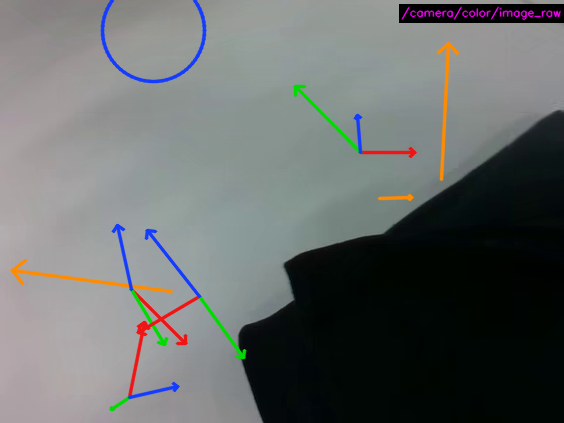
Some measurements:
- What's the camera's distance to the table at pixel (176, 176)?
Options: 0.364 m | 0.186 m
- 0.364 m
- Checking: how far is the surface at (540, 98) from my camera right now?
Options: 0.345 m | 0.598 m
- 0.345 m
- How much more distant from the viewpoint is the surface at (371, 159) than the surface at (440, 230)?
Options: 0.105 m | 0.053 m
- 0.053 m
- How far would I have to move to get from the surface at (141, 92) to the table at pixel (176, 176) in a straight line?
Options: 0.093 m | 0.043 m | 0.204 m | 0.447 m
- 0.093 m
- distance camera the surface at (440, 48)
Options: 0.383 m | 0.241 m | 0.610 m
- 0.383 m
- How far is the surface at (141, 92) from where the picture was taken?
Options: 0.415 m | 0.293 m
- 0.415 m
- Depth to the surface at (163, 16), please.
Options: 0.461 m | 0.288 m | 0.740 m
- 0.461 m
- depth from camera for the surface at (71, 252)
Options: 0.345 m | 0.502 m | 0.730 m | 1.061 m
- 0.345 m
